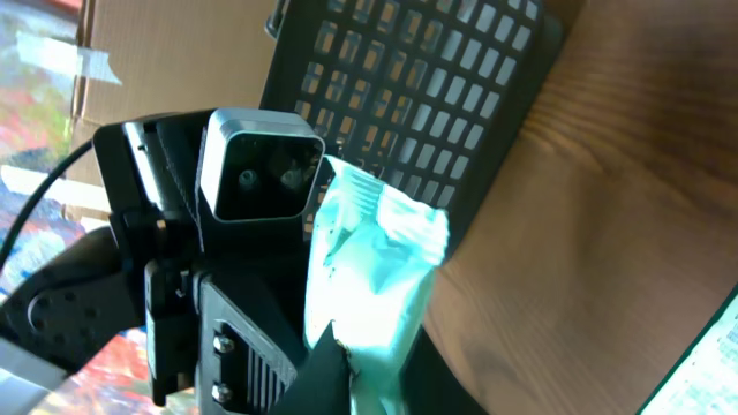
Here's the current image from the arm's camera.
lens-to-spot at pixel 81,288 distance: 7.9 inches.
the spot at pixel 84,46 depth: 25.4 inches.
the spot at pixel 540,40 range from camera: 14.8 inches.
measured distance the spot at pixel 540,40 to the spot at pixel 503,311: 10.8 inches.
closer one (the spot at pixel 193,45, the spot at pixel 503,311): The spot at pixel 503,311.
